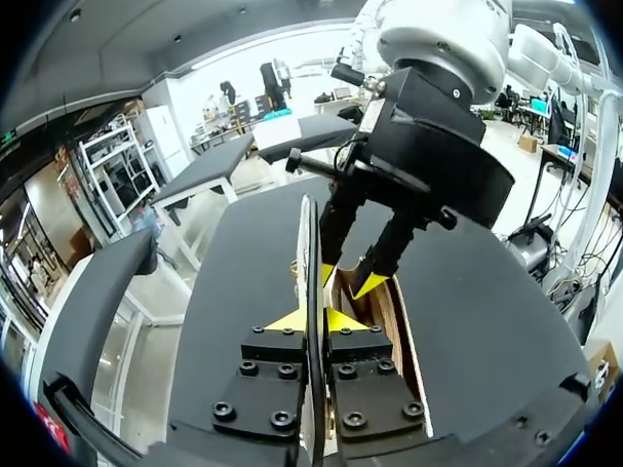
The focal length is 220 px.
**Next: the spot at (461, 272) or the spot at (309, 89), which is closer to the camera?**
spot at (461, 272)

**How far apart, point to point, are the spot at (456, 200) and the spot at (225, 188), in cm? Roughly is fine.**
145

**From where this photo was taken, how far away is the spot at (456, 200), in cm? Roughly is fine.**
8

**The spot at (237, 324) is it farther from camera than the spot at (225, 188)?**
no

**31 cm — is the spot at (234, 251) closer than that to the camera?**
no

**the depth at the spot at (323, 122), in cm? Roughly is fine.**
176

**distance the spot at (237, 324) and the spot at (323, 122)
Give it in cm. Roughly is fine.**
183

